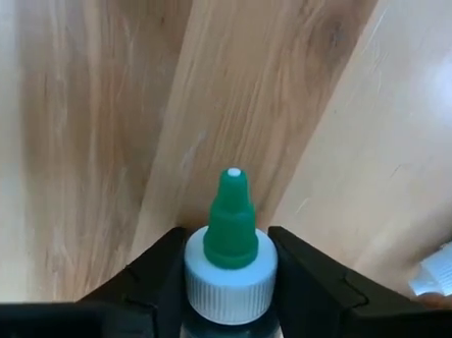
**Question:** Looking at this picture, how long is the green cap? Reply in plain English.
**Answer:** Lengthwise, the green cap comes in at around 1.0 inches.

**Question:** gripper aperture needed for the green cap? Reply in plain English.
**Answer:** Width-wise, the green cap comes in at 0.5 inches.

**Question:** From the camera, how far is the green cap? Reply in plain English.
**Answer:** The distance from the camera to the green cap is 3.3 inches.

